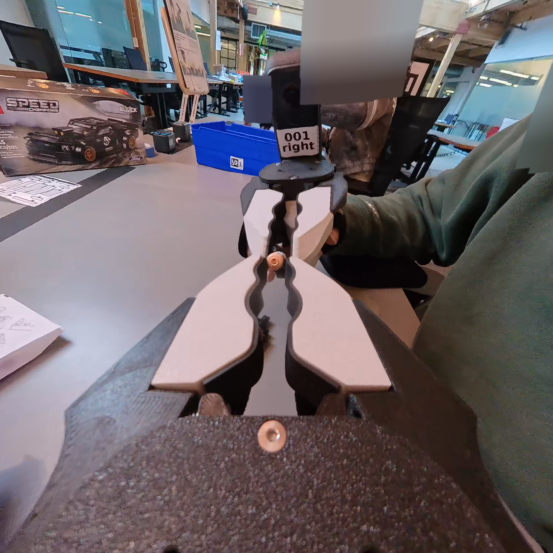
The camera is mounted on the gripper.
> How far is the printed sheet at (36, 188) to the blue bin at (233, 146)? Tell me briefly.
I'd say 43.6 cm.
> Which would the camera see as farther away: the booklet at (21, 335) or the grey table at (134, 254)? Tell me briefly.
The grey table is further away.
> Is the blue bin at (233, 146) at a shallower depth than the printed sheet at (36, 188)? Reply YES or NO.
NO
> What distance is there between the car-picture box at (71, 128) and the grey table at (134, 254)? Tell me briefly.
My estimate is 36.3 cm.
